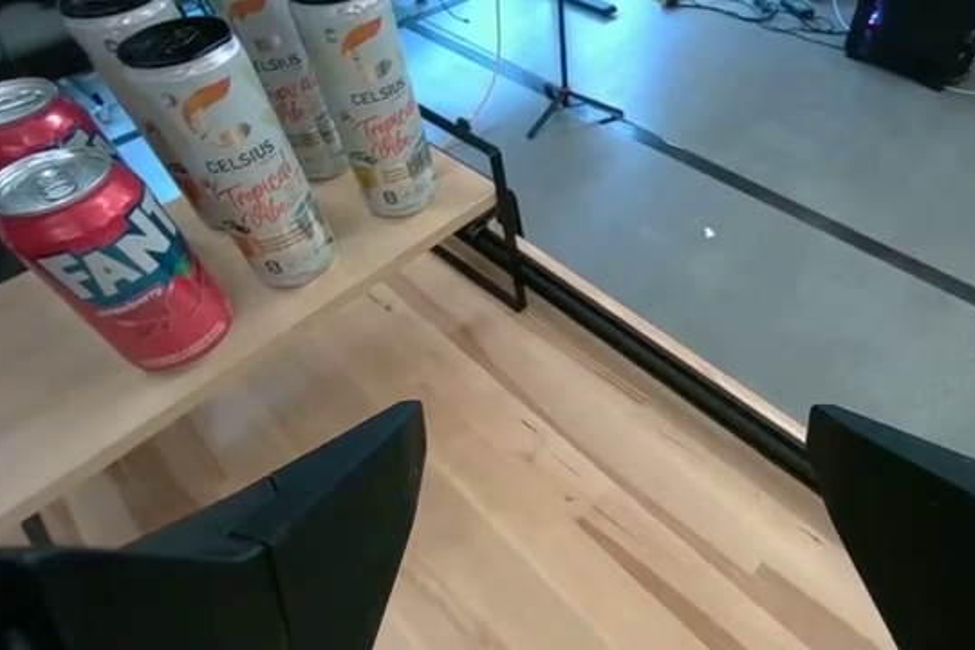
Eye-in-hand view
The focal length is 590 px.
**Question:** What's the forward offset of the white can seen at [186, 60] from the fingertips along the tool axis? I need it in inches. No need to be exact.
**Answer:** 8 in

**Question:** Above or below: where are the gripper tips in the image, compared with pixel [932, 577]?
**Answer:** above

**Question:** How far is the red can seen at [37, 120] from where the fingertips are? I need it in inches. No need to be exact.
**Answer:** 16 in

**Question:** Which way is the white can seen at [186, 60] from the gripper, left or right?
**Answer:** left

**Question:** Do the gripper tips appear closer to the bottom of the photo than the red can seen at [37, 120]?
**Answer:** yes

